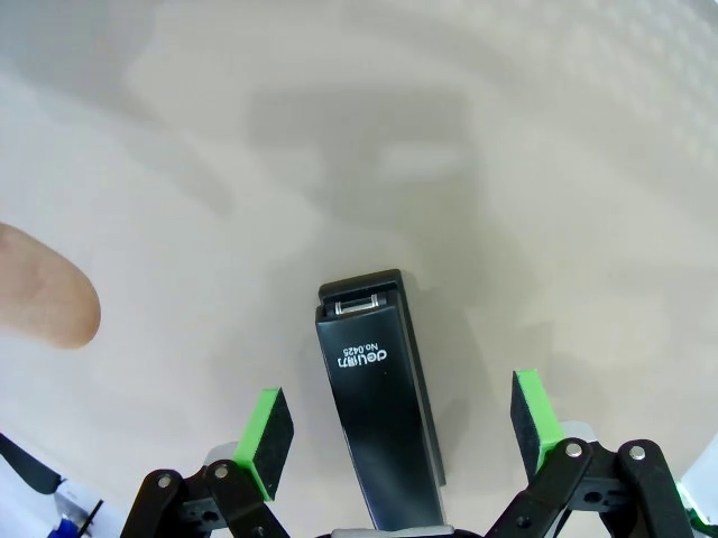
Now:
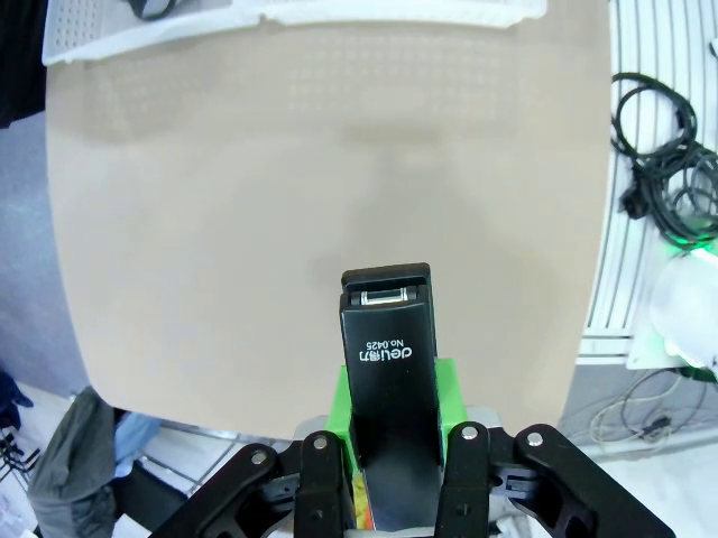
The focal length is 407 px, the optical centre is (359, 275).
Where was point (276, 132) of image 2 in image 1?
[366, 17]
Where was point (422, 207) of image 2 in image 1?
[589, 294]
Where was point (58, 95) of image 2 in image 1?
out of view
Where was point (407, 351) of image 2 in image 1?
moved
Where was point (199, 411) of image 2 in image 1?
[64, 461]
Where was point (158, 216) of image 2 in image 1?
[51, 122]
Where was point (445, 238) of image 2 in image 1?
[595, 357]
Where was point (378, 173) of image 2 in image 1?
[549, 197]
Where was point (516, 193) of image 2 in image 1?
[708, 316]
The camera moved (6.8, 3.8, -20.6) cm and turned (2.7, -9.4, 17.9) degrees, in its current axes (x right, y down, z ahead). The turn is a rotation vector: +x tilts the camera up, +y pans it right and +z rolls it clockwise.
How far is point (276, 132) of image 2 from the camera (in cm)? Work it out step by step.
In image 1: (366, 17)
Lens distortion: too large to triangulate
Estimated depth: about 33.7 cm
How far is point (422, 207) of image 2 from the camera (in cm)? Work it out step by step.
In image 1: (589, 294)
Lens distortion: too large to triangulate
Estimated depth: about 34.5 cm
